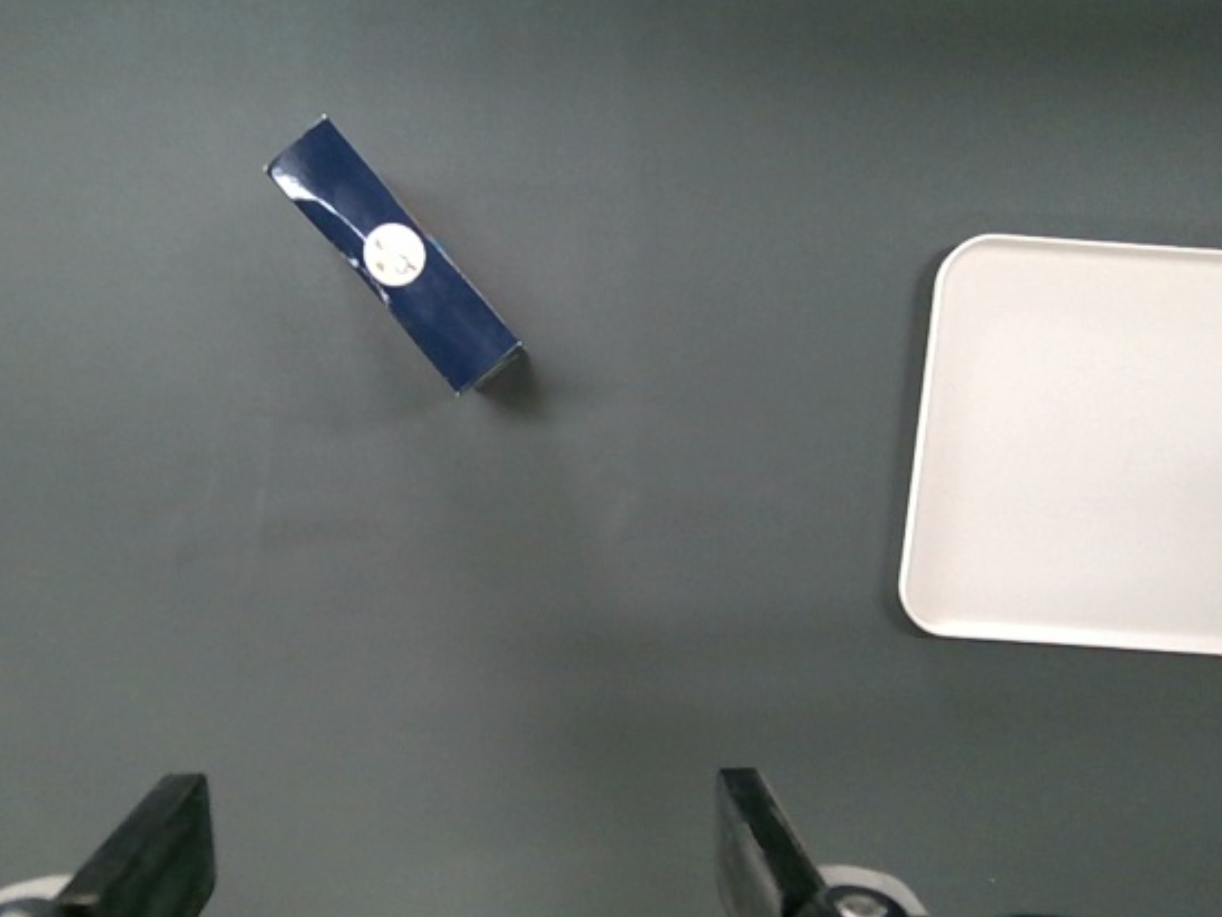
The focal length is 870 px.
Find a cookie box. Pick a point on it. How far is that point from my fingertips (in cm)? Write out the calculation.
Where the fingertips would meet: at (455, 770), depth ~ 16.3 cm
Cookie box: at (398, 257), depth ~ 45.2 cm
Forward = object depth - fingertip depth = 45.2 - 16.3 = 28.9 cm
Right of the fingertips ~ -5.1 cm
Down from the fingertips ~ -17.6 cm
Straight-line distance = sqrt(forward**2 + right**2 + down**2) = sqrt(28.9**2 + (-5.1)**2 + (-17.6)**2) = 34.2 cm
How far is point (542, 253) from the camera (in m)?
0.570
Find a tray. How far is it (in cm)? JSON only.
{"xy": [1084, 438], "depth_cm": 57.4}
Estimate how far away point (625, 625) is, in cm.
59.6
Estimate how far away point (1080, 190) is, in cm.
55.8
